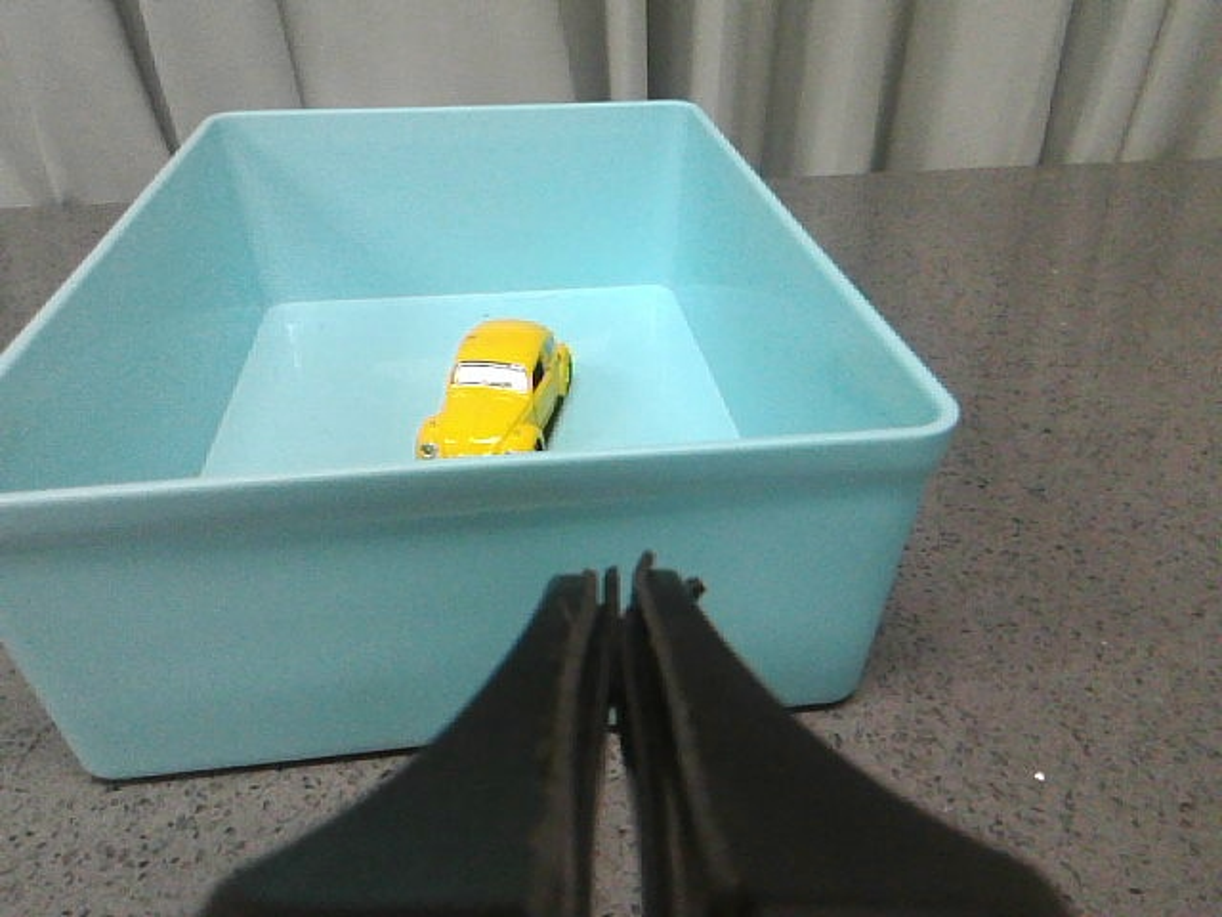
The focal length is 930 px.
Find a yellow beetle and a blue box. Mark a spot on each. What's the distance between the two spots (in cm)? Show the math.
Yellow beetle: pixel (510, 377), depth ≈ 36.9 cm
Blue box: pixel (243, 583), depth ≈ 21.6 cm
Difference across the image ≈ 7.0 cm
Depth difference = 36.9 - 21.6 = 15.3 cm
Total distance = √(difference across the image² + depth difference²) = √(7.0² + 15.3²) = 16.8 cm
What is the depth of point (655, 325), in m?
0.483
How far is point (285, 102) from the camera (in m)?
0.622
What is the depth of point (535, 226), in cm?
49.6
